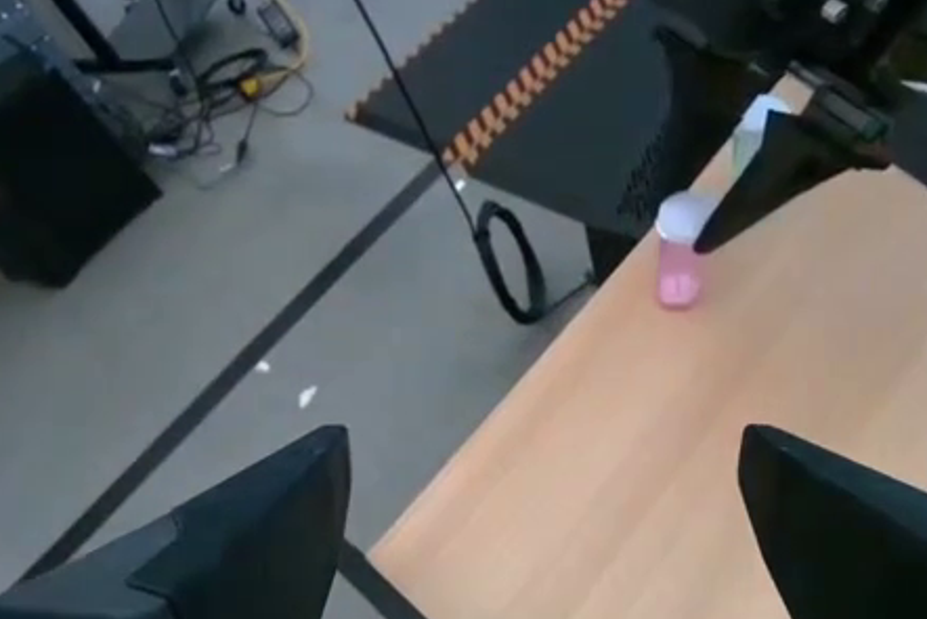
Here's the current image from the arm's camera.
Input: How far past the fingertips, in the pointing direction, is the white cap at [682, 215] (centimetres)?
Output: about 21.0 centimetres
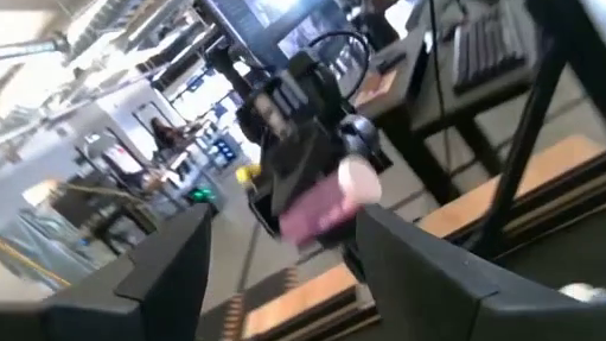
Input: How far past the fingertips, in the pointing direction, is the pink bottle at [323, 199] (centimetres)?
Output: about 13.1 centimetres
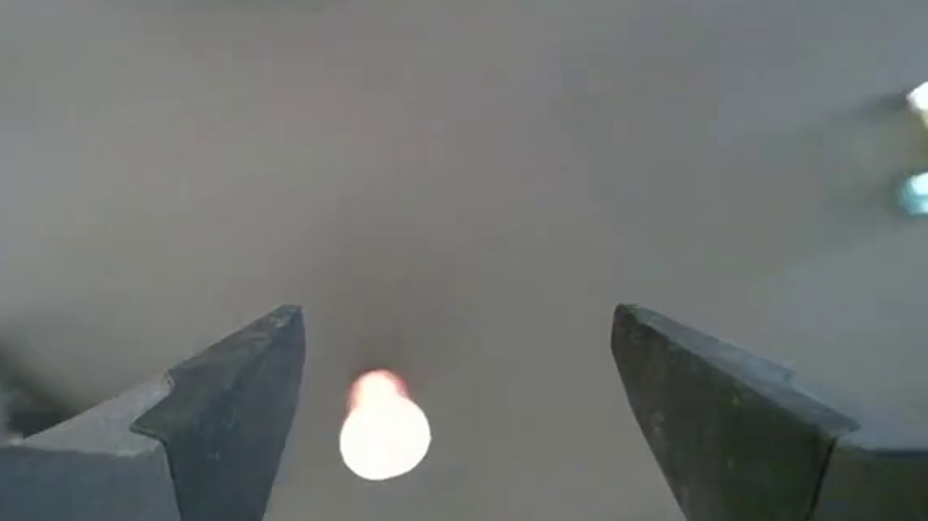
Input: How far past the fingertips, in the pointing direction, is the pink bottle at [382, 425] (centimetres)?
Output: about 5.4 centimetres
